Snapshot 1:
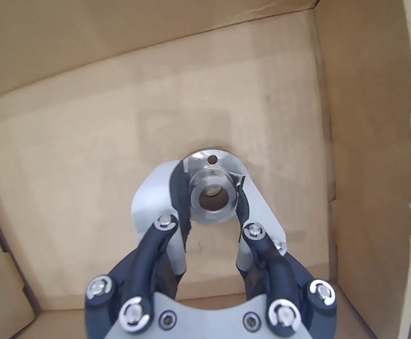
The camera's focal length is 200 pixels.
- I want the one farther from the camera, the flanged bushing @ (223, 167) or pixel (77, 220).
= pixel (77, 220)
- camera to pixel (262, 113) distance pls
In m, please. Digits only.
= 0.14
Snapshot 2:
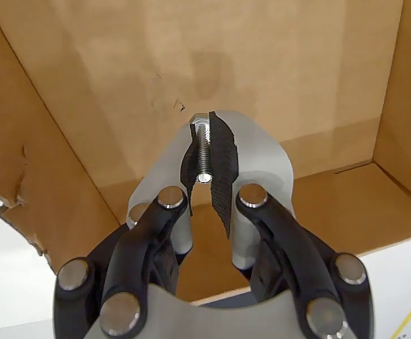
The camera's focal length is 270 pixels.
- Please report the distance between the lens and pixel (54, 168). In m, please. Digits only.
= 0.15
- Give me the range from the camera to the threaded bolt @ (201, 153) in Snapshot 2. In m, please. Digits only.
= 0.12
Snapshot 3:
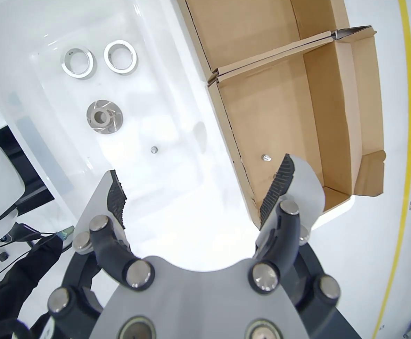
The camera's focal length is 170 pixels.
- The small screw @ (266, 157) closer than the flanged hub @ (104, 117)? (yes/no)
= no
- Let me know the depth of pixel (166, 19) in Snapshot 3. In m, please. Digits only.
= 0.25
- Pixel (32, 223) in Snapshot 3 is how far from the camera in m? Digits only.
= 0.62
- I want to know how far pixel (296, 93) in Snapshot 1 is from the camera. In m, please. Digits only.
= 0.13
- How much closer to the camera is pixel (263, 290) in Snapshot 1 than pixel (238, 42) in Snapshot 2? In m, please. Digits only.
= 0.07
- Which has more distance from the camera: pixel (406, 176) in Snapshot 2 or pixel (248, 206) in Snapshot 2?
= pixel (406, 176) in Snapshot 2
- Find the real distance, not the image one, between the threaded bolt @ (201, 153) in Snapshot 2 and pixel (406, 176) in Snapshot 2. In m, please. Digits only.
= 0.15
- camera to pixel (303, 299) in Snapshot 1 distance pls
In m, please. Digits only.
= 0.07
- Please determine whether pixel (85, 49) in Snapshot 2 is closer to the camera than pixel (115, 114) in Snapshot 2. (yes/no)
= yes
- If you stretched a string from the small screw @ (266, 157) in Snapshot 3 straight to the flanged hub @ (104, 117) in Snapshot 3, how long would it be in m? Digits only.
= 0.31
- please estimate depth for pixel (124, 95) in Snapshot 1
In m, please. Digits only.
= 0.15
